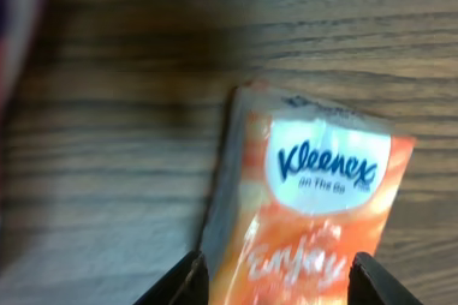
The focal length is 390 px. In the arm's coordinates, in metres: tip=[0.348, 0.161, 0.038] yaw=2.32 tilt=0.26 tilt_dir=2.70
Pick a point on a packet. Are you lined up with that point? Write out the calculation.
Packet: at (316, 161)
Where the gripper would land: (265, 243)
Error right in the image ≈ 0.013 m
Error up in the image ≈ 0.023 m
Image right, in the arm's axes = (cos(yaw), sin(yaw)) = (cos(2.32), sin(2.32)) = (-0.681, 0.732)
Image up, in the arm's axes = (-sin(yaw), cos(yaw)) = (-0.732, -0.681)
Move = error right * image right + error up * image up = 0.013 * (-0.681, 0.732) + 0.023 * (-0.732, -0.681) = (-0.026, -0.006) m
New position = tip + move = (0.348, 0.161) + (-0.026, -0.006) = (0.322, 0.155) m
Length of the move = sqrt((-0.026)^2 + (-0.006)^2) = 0.027 m
Lined up (within 0.02 m)? 0.027 >= 0.02, so no
